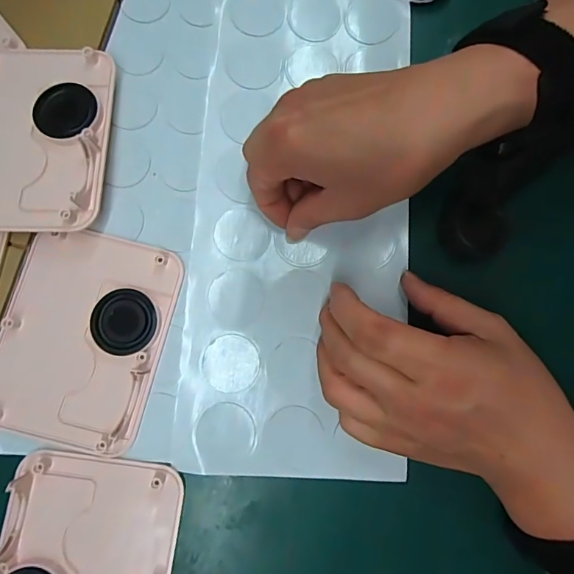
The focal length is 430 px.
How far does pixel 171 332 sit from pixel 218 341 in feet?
0.099

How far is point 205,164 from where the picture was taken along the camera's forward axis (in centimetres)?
28.4

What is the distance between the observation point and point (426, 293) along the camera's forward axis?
0.256m

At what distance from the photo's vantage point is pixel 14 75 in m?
0.271

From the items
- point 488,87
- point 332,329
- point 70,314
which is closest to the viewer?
point 488,87

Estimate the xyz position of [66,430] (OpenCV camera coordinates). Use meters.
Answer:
(-0.131, 0.084, 0.262)

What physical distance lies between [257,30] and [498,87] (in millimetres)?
186

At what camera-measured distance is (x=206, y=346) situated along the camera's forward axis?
271mm

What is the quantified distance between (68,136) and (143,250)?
84 millimetres

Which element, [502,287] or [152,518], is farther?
[502,287]

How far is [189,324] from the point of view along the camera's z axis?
0.272 metres

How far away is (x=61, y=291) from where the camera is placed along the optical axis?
27.0 centimetres

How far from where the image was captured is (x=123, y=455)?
261 millimetres

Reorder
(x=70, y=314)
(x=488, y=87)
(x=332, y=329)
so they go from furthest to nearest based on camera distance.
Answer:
(x=70, y=314) → (x=332, y=329) → (x=488, y=87)

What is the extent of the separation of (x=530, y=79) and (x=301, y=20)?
0.181 meters

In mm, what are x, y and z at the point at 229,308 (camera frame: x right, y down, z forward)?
(-36, 13, 275)

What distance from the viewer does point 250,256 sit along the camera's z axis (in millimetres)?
279

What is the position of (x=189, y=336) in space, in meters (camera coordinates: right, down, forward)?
(-0.061, 0.030, 0.271)

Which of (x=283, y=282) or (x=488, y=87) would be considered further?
(x=283, y=282)

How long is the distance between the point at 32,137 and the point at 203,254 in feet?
0.424

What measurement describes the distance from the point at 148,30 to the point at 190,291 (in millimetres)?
190

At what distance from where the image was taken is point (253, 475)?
26.3cm
